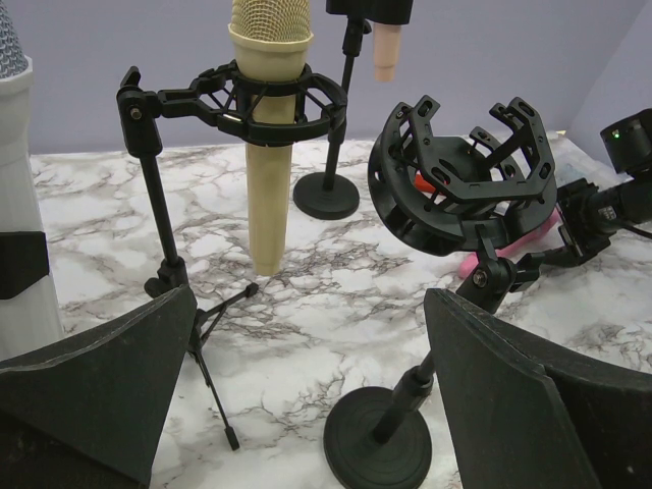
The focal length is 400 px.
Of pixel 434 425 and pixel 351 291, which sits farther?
pixel 351 291

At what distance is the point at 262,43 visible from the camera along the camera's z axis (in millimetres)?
219

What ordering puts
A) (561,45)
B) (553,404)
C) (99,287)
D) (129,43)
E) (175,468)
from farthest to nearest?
1. (561,45)
2. (129,43)
3. (99,287)
4. (175,468)
5. (553,404)

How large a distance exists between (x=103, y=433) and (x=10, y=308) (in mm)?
139

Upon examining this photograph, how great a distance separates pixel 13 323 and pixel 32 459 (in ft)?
0.526

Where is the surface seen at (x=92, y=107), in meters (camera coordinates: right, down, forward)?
(-0.380, -0.228, 0.635)

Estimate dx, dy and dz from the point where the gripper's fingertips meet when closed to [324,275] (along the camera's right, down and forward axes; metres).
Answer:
(0.001, 0.017, 0.402)

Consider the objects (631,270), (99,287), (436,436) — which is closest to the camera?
(436,436)

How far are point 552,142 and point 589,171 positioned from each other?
0.386 ft

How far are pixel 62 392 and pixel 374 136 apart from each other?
0.813 meters

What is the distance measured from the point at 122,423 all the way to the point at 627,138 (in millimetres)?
578

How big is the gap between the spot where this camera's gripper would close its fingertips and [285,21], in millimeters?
161

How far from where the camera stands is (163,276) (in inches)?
12.77

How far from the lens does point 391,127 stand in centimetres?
21.7

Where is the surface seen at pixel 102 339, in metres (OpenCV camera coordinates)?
(-0.054, 0.021, 0.094)

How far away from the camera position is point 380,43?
463 mm

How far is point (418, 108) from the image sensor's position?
202 mm

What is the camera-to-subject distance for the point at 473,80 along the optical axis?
800mm

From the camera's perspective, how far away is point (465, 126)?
0.883 metres

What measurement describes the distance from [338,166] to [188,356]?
0.434 m

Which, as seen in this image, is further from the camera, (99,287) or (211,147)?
(211,147)

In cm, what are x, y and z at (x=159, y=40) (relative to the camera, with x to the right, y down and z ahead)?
(-25.4, -31.4, 59.2)

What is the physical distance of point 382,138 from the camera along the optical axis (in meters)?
0.216

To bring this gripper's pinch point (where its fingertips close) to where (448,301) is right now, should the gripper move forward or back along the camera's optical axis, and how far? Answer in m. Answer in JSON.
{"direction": "back", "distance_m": 0.023}

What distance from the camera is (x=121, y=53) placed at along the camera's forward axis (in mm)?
591

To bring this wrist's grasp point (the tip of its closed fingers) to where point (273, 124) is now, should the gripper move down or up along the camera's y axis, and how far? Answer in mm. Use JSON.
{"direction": "up", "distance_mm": 92}

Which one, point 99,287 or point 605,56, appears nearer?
point 99,287
